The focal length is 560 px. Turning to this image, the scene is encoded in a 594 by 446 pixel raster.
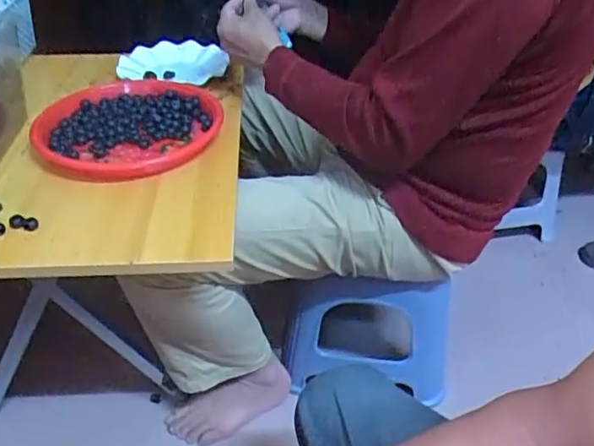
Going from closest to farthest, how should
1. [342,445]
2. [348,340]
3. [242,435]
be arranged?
[342,445]
[242,435]
[348,340]

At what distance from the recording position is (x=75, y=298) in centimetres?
88.0

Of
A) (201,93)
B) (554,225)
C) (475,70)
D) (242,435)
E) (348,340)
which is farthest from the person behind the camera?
(554,225)

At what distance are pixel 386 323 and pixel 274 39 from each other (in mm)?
647

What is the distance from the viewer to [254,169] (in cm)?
113.9

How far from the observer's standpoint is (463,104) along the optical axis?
2.232 ft

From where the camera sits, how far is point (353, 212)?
0.760 metres

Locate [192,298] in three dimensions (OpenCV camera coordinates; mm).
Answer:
(-135, 98, 733)

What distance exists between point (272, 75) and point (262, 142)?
31.6cm

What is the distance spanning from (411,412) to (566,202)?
1053 millimetres

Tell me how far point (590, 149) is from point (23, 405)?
52.09 inches

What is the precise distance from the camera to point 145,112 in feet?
2.675

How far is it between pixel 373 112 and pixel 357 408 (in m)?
0.336

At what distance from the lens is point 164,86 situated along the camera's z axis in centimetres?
85.7

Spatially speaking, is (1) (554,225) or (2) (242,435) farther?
(1) (554,225)

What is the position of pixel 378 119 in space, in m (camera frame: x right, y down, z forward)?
(0.098, -0.125, 0.682)

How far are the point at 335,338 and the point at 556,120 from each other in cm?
68.4

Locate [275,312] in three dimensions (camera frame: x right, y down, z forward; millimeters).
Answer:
(-44, 184, 1154)

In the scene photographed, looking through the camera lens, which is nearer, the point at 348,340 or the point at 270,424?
the point at 270,424

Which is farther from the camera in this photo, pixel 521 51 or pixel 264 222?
pixel 264 222

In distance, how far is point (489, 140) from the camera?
723 mm

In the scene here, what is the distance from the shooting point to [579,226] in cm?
141.9

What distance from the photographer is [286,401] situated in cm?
99.6
